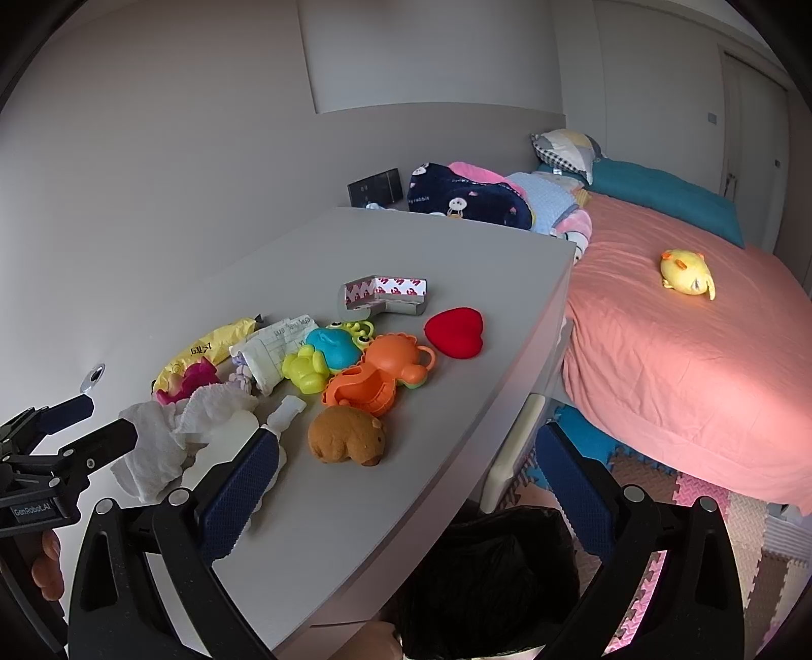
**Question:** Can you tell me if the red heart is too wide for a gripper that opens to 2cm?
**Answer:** yes

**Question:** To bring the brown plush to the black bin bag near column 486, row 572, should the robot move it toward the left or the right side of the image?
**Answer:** right

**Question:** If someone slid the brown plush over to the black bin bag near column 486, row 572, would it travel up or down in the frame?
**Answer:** down

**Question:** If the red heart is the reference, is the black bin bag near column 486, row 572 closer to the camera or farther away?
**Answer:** farther

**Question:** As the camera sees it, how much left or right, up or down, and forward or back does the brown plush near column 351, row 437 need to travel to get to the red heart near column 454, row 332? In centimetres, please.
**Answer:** right: 6.8cm, up: 6.2cm, forward: 6.5cm

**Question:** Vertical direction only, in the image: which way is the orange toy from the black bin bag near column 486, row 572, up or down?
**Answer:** up

